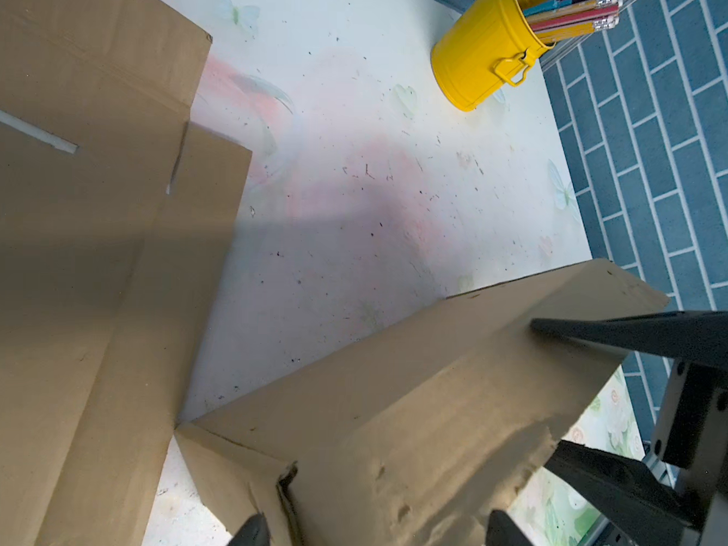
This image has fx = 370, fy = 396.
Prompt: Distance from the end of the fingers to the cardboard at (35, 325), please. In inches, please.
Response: Around 8.8 inches

